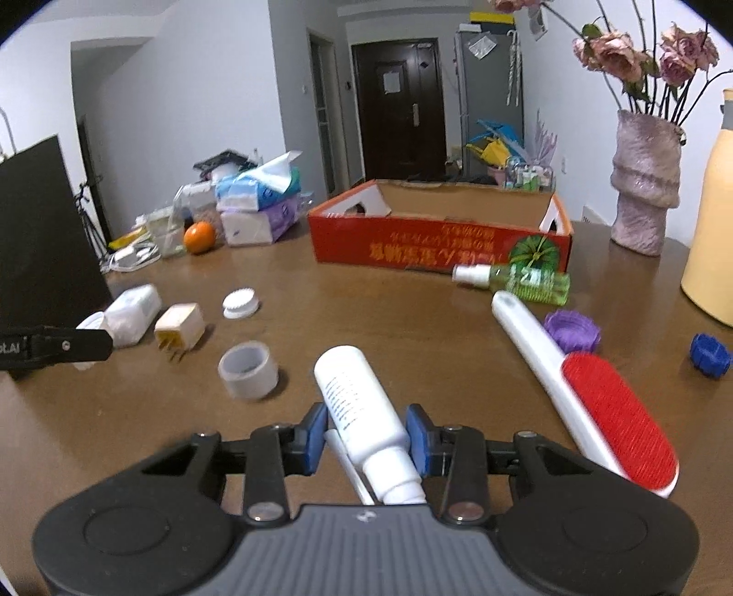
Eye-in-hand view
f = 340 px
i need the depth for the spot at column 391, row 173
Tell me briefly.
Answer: That's 4.48 m.
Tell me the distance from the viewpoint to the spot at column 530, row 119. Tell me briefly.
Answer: The camera is 2.06 m from the spot at column 530, row 119.
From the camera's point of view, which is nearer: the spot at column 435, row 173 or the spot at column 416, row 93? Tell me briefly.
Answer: Pretty sure it's the spot at column 416, row 93.
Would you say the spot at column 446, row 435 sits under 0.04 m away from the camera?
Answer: no
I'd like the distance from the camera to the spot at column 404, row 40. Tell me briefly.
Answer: I'd estimate 3.28 m.
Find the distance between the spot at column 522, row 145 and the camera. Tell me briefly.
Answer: Looks like 2.36 m.
